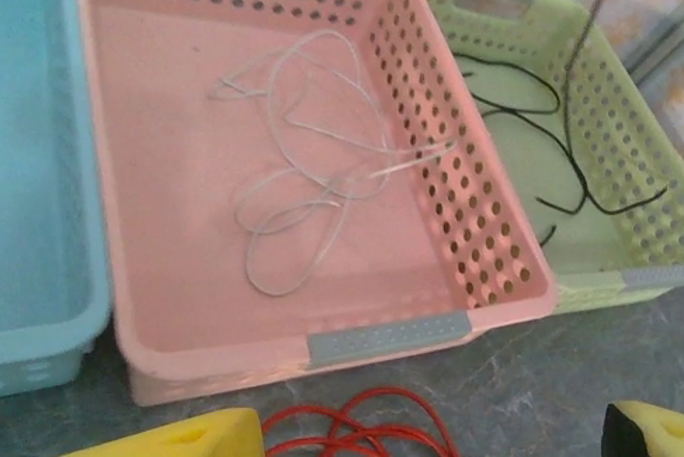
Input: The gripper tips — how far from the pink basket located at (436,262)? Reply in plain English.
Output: About 0.282 m straight-line.
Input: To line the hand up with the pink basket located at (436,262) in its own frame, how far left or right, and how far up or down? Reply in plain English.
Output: The in-plane displacement from the gripper axis to the pink basket located at (436,262) amounts to 0.003 m right and 0.112 m down.
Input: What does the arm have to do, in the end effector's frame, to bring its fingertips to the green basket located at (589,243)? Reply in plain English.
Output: It's 0.134 m right, 0.145 m down and 0.350 m forward.
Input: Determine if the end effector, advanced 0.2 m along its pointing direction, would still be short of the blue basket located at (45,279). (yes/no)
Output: No
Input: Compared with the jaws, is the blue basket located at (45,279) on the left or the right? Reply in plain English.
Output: Pretty sure it's left.
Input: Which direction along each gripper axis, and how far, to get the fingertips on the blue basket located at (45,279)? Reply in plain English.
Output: The TCP reaches the blue basket located at (45,279) after a tool-frame translation of 0.182 m left, 0.062 m down and 0.149 m forward.
